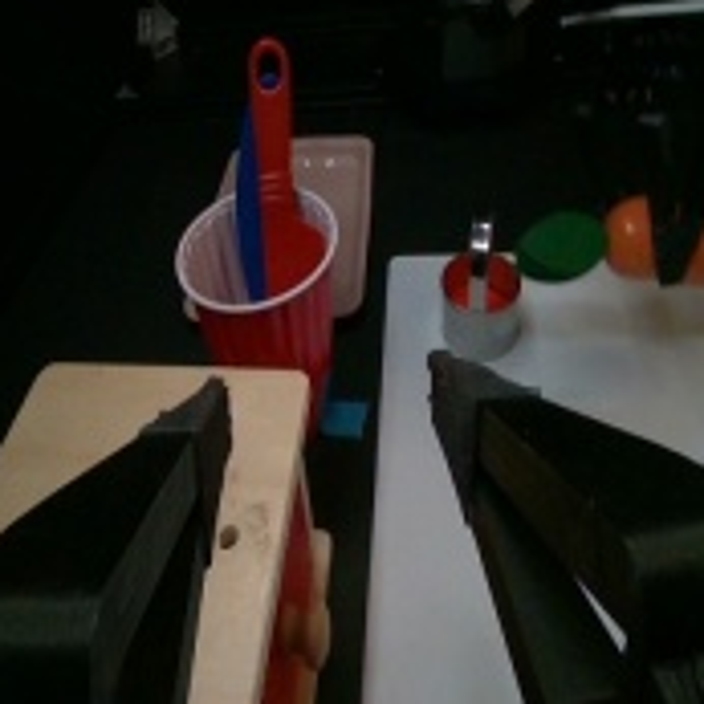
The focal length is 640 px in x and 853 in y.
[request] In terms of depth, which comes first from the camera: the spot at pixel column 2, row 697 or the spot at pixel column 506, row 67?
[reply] The spot at pixel column 2, row 697.
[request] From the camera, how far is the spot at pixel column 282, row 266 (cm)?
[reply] 41.3 centimeters.
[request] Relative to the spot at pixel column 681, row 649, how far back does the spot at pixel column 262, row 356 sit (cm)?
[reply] 31.5 centimeters.
